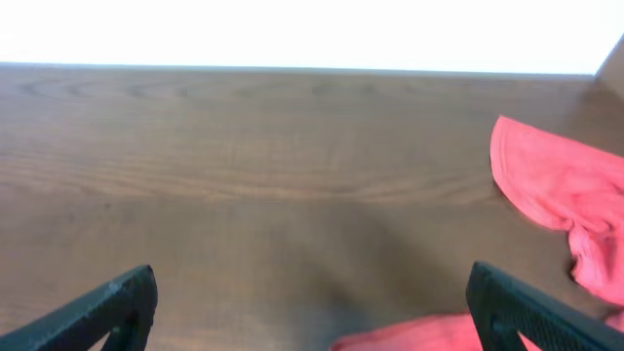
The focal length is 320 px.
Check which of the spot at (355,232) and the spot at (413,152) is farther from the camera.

the spot at (413,152)

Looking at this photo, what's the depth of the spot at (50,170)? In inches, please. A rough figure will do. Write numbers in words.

sixteen inches

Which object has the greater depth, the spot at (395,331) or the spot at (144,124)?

the spot at (144,124)

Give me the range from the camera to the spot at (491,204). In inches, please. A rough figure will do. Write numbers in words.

fifteen inches

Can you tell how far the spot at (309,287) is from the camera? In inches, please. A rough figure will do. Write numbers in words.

twelve inches

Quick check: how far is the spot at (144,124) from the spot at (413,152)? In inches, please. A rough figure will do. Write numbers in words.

sixteen inches

